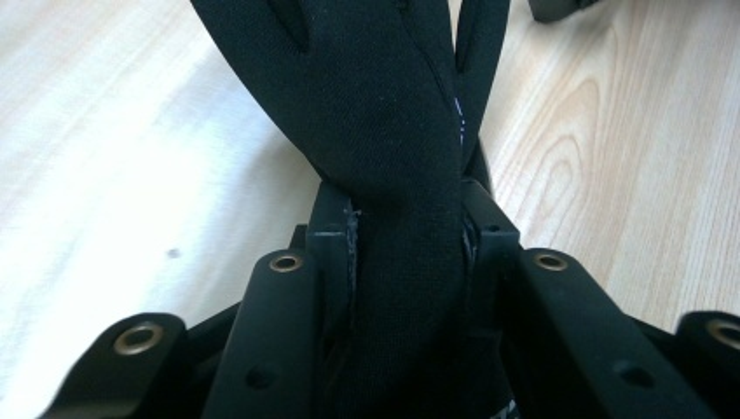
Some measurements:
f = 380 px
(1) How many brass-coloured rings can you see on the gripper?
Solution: Four.
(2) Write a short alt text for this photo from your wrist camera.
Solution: A black gripper holds a piece of black fabric over a pale wood-grain surface.
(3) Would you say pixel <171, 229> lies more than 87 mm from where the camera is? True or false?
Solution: true
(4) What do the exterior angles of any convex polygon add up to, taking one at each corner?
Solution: They always add up to 360 degrees.
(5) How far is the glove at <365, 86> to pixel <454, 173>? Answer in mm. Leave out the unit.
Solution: 29
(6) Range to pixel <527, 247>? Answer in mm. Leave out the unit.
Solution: 159
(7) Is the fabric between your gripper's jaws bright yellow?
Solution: No, it's black.
